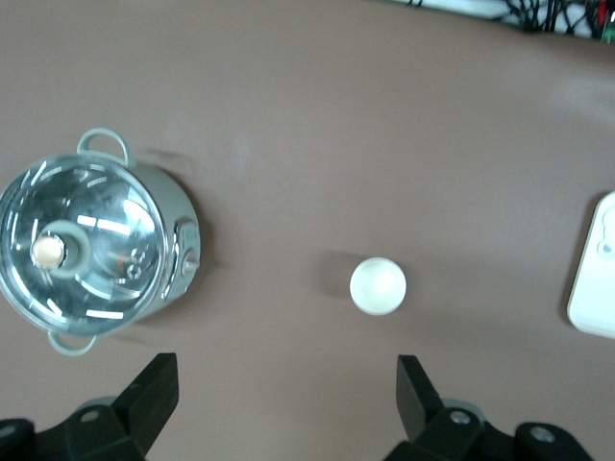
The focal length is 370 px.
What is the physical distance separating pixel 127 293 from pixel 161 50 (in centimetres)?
38.6

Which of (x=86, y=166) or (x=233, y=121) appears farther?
(x=233, y=121)

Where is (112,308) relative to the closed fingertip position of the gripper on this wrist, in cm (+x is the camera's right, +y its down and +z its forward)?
(-26.5, 4.1, 35.1)

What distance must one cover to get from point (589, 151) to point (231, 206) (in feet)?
1.855

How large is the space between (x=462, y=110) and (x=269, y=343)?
48.2cm

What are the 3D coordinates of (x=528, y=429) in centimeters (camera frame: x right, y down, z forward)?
(5.9, 5.3, 10.0)

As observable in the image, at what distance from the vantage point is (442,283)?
59.4cm

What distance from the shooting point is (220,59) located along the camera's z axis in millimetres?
590

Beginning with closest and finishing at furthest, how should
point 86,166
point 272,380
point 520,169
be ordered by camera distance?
point 86,166
point 520,169
point 272,380

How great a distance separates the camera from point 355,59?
1.896ft

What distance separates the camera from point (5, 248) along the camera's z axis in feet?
1.566

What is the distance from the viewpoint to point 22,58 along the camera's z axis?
60.6 cm

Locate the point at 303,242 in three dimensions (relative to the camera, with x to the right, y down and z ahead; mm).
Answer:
(-12, 13, 602)

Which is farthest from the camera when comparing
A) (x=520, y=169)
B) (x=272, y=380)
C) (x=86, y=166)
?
(x=272, y=380)

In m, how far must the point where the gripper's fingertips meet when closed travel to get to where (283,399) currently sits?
0.505

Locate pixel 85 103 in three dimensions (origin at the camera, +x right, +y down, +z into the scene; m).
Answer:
(-0.370, -0.216, 0.606)

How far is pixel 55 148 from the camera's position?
2.012ft

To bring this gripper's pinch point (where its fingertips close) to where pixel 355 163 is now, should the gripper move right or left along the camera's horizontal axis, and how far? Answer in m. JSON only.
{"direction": "right", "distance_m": 0.081}

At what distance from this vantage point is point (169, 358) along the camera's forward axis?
0.144 metres

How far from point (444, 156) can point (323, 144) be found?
0.624 ft

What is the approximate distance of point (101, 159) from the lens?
48.1 centimetres

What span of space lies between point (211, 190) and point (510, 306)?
0.515 m

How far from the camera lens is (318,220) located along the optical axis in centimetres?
59.9

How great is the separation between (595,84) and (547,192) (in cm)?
17.4

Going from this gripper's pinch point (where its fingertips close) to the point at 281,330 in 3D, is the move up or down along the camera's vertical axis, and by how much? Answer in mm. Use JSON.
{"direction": "down", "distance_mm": 96}

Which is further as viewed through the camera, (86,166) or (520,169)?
(520,169)
